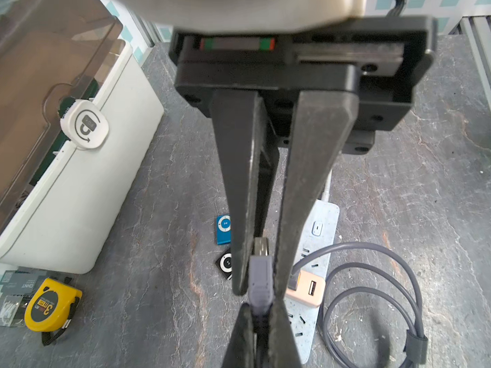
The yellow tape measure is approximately 6.1cm in width.
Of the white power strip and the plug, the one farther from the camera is the white power strip.
